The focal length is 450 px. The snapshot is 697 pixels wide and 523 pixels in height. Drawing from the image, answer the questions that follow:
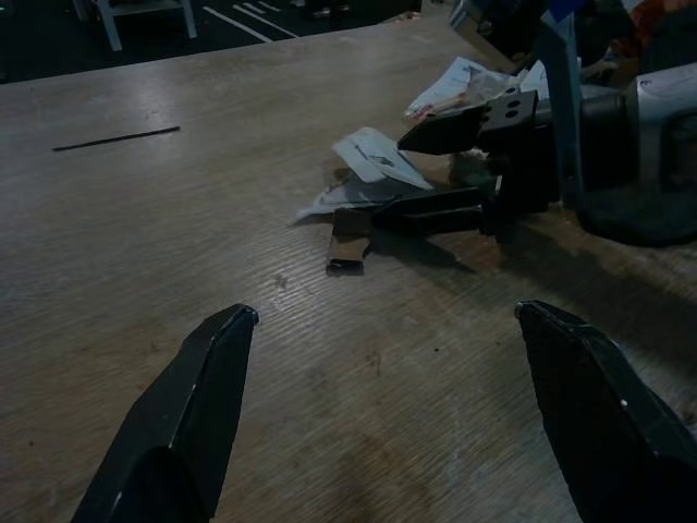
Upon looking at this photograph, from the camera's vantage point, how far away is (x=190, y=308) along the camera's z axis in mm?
216

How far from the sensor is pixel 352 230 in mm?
266

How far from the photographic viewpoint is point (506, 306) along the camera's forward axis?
224 millimetres

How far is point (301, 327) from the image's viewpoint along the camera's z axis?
0.686 ft

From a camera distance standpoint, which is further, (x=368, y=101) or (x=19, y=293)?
(x=368, y=101)

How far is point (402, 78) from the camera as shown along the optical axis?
467 millimetres

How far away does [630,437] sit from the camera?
6.8 centimetres

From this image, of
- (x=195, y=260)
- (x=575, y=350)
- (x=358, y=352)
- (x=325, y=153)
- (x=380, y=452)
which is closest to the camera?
(x=575, y=350)

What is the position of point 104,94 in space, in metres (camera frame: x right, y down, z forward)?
(-0.230, -0.152, 0.408)

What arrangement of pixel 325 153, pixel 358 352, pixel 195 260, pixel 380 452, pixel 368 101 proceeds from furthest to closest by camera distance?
pixel 368 101
pixel 325 153
pixel 195 260
pixel 358 352
pixel 380 452

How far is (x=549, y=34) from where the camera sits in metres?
0.191

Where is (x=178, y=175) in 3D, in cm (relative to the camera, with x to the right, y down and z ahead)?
(-12.2, -5.8, 30.8)

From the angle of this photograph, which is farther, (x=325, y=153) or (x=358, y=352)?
(x=325, y=153)

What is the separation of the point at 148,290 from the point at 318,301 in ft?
0.281

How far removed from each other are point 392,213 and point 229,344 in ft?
0.617

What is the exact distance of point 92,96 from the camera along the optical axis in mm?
403

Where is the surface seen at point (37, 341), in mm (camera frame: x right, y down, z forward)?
(-141, 36, 198)

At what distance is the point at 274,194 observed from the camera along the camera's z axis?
294 mm

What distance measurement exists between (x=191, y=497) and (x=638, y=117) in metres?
0.232

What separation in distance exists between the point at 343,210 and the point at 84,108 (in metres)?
0.268

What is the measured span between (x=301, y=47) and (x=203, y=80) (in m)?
0.147

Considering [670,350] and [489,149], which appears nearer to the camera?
[670,350]
